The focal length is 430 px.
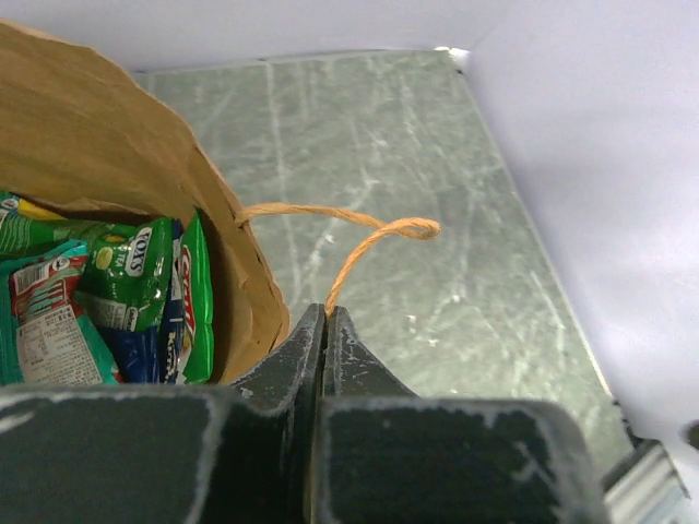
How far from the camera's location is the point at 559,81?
0.623m

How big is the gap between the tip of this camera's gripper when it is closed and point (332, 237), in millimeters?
394

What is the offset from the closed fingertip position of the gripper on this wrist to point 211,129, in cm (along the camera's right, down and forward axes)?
(-16.7, -18.2, 36.4)

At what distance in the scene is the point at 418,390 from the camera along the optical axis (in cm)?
52.9

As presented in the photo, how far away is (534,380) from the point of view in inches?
23.76

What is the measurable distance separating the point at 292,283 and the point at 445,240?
0.236 m

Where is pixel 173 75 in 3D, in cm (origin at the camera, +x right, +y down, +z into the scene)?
(-21.2, -22.8, 51.2)

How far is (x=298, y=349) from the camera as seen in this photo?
10.2cm

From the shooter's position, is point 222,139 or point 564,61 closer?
point 222,139

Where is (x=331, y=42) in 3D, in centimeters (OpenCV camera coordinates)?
(-2.4, -31.4, 59.8)

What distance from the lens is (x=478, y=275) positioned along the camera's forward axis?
2.019ft

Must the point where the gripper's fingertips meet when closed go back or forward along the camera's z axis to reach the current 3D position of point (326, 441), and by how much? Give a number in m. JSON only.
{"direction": "back", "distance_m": 0.117}

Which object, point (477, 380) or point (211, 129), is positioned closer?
point (211, 129)

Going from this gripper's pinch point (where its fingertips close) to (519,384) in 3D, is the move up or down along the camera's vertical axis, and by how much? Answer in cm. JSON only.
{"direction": "down", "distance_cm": 14.8}

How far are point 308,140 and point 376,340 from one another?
0.273 m

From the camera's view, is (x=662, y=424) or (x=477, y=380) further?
(x=662, y=424)

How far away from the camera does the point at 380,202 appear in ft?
1.910

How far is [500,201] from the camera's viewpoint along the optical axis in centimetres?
67.3

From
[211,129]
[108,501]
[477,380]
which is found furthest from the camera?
[477,380]

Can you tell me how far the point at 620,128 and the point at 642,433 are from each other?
1.559 feet

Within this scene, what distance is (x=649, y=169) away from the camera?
1.825 feet

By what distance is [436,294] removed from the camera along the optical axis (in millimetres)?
577

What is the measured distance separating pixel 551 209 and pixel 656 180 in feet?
0.535

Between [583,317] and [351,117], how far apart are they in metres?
0.481

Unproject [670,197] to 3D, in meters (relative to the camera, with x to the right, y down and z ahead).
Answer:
(0.415, -0.087, 0.545)

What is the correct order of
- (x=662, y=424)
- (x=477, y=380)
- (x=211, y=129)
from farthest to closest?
(x=662, y=424), (x=477, y=380), (x=211, y=129)

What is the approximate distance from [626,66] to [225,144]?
0.519 metres
